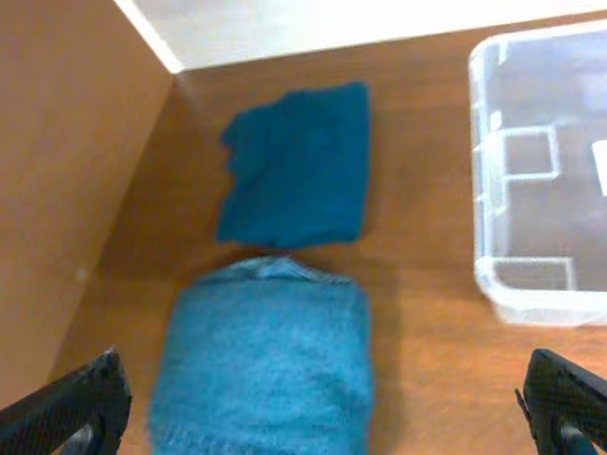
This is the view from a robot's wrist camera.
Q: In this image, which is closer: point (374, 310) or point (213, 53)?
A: Point (374, 310), by the look of it.
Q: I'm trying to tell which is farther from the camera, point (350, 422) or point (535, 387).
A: Farther: point (350, 422)
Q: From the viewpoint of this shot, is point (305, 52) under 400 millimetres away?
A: No.
